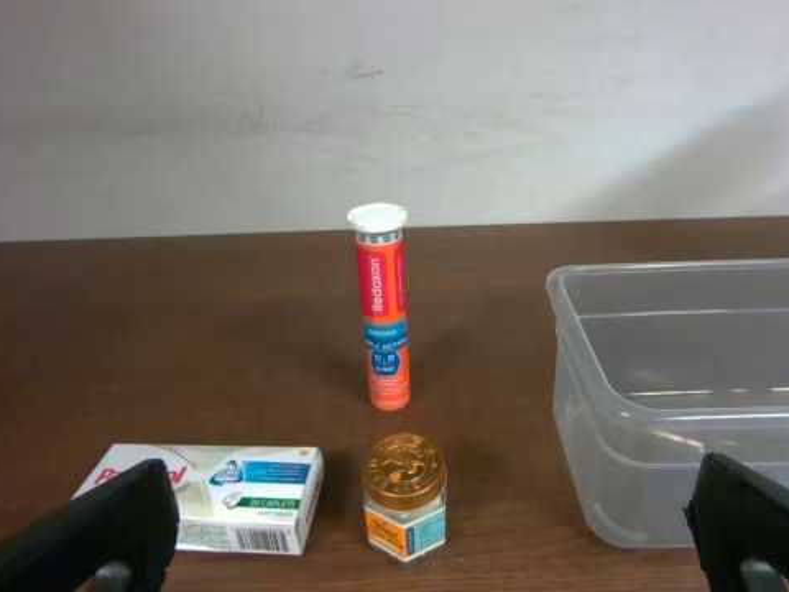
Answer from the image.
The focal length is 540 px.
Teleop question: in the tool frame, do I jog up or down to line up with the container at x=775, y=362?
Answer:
down
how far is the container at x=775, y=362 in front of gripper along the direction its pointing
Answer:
22.8 cm
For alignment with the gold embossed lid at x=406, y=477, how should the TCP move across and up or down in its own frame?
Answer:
left by 1.4 cm / down by 11.0 cm
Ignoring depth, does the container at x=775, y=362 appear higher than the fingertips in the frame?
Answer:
yes
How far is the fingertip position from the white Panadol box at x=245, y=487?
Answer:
20.6 cm
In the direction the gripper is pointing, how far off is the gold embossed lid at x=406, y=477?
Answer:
11.3 cm
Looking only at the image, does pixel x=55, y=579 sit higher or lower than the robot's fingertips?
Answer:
lower
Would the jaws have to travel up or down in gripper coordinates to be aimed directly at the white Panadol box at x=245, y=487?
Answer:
down
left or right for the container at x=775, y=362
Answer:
right
